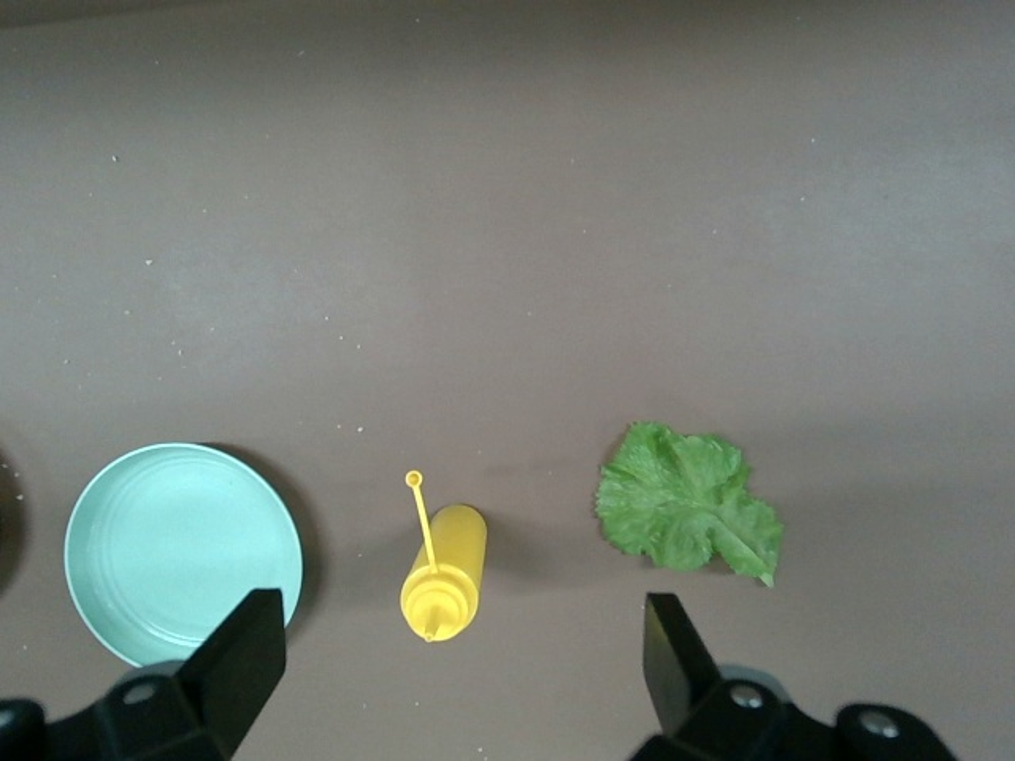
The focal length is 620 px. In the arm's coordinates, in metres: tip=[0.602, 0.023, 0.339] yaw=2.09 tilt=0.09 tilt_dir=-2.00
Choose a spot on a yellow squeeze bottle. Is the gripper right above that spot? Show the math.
Yellow squeeze bottle: pixel (441, 585)
Spot straight below the gripper: (515, 437)
Error right in the image: about -0.039 m
Error up in the image: about -0.069 m
Image right, in the arm's axes = (cos(yaw), sin(yaw)) = (cos(2.09), sin(2.09)) = (-0.496, 0.868)
Image up, in the arm's axes = (-sin(yaw), cos(yaw)) = (-0.868, -0.496)
Move = error right * image right + error up * image up = -0.039 * (-0.496, 0.868) + (-0.069) * (-0.868, -0.496) = (0.079, 0.000) m
Target = tip + move = (0.602, 0.023) + (0.079, 0.000) = (0.681, 0.023) m
Distance to move = sqrt(0.079^2 + 0.000^2) = 0.079 m
Lined up (within 0.02 m)? 0.079 >= 0.02, so no
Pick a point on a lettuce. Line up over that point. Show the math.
Lettuce: pixel (674, 503)
Spot straight below the gripper: (515, 437)
Error right in the image: about 0.127 m
Error up in the image: about -0.053 m
Image right, in the arm's axes = (cos(yaw), sin(yaw)) = (cos(2.09), sin(2.09)) = (-0.496, 0.868)
Image up, in the arm's axes = (-sin(yaw), cos(yaw)) = (-0.868, -0.496)
Move = error right * image right + error up * image up = 0.127 * (-0.496, 0.868) + (-0.053) * (-0.868, -0.496) = (-0.017, 0.137) m
Target = tip + move = (0.602, 0.023) + (-0.017, 0.137) = (0.585, 0.160) m
Distance to move = sqrt((-0.017)^2 + 0.137^2) = 0.138 m
Lined up before moving (within 0.02 m)? 0.138 >= 0.02, so no
